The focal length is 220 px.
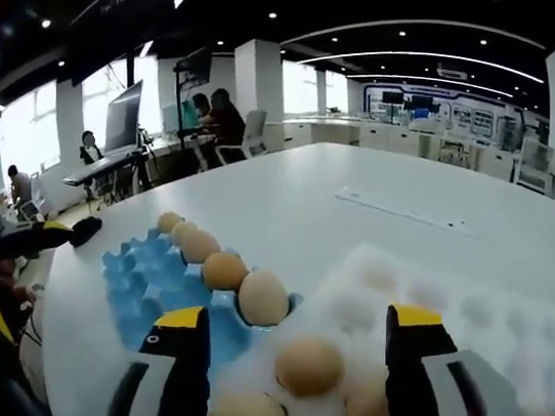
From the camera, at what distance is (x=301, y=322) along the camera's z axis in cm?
14.2

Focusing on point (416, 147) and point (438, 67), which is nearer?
point (416, 147)

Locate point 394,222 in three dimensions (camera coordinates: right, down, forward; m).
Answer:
(0.194, 0.025, 0.322)

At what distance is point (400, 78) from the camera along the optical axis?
5.494 meters

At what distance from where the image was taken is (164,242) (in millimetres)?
249

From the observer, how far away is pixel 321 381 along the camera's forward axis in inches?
3.57

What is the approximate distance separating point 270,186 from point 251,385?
451mm

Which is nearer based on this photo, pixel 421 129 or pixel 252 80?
pixel 421 129

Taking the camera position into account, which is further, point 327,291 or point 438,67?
point 438,67

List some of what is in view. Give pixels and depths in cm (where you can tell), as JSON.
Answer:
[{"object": "long white power strip", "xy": [400, 212], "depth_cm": 35.1}, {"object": "white foam sheet", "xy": [447, 323]}, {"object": "blue egg tray", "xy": [151, 292], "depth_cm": 16.2}]

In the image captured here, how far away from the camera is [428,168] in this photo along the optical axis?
2.006 feet

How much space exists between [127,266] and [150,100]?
4.884 m

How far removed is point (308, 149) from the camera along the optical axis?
36.54 inches

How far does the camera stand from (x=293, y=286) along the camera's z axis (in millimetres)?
225

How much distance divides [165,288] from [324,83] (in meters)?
7.136

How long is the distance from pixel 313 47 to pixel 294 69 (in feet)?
3.462

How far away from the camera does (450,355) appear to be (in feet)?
0.158

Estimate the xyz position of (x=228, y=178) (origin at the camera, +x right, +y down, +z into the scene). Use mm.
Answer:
(-141, -84, 613)
